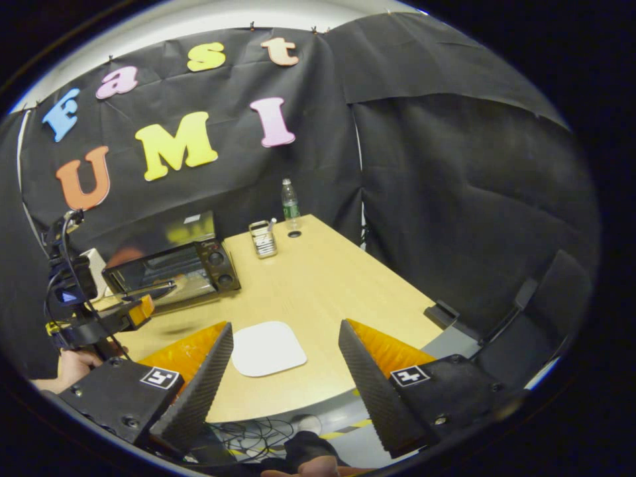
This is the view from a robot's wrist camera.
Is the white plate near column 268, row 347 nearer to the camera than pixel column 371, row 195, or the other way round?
The white plate near column 268, row 347.
